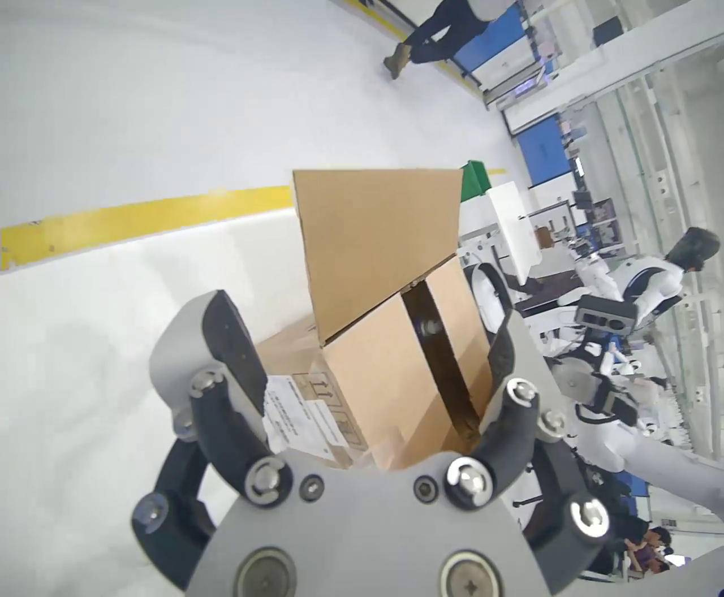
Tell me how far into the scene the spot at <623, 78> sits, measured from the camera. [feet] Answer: 12.2 ft
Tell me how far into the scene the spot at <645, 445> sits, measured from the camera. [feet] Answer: 1.6 ft
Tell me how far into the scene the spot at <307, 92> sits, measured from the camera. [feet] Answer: 4.7 ft
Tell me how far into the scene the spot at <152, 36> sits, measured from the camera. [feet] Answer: 2.9 ft
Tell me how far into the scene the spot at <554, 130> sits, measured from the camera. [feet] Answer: 15.7 ft
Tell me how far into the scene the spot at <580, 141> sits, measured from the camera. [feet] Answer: 15.6 ft
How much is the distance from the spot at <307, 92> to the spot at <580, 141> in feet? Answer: 18.6 ft
